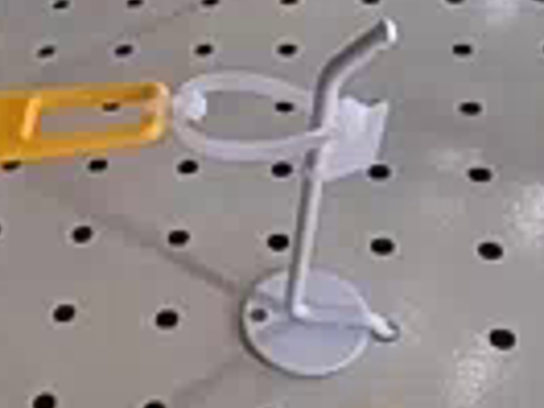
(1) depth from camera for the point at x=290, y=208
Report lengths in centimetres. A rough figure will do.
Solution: 27 centimetres.
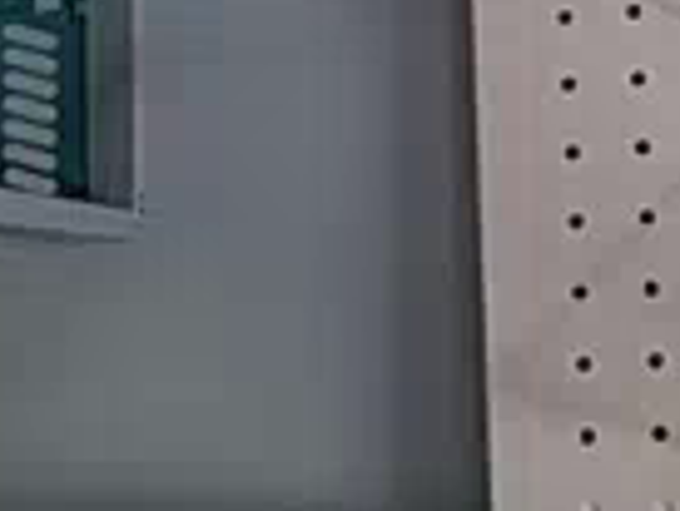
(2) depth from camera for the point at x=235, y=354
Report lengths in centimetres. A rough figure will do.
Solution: 51 centimetres.
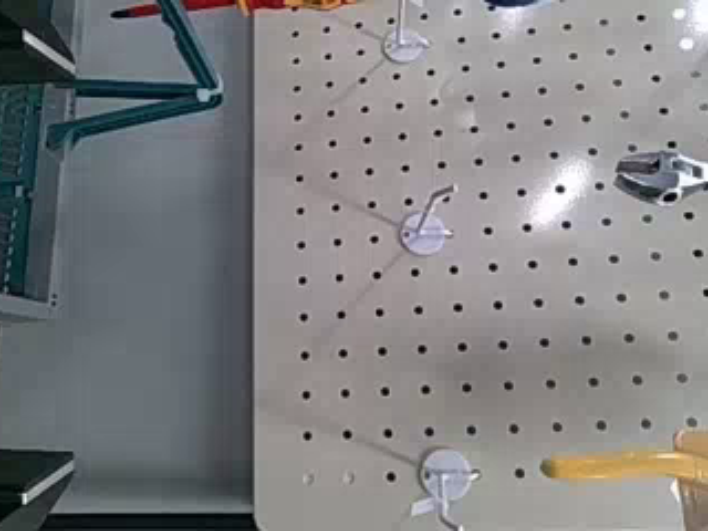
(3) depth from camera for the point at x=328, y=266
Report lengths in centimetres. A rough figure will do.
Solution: 38 centimetres.
